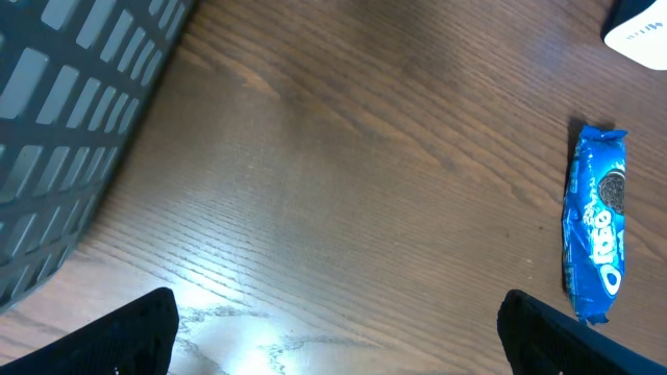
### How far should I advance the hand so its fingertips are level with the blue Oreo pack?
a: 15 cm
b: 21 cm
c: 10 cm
b

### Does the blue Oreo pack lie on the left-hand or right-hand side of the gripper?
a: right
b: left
a

